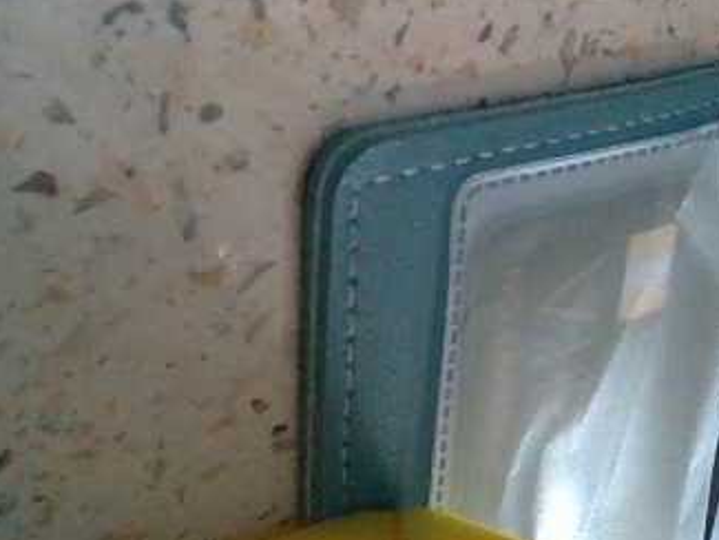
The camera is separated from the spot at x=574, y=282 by 10 centimeters.
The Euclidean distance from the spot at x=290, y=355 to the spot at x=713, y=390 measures 7 centimeters.
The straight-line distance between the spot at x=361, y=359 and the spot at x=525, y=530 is 4 centimeters.
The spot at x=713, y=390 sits 12 centimeters from the camera.
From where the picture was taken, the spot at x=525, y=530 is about 11 centimeters away.
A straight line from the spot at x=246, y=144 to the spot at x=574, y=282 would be 4 centimeters long.
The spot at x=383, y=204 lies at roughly 7 centimeters from the camera.
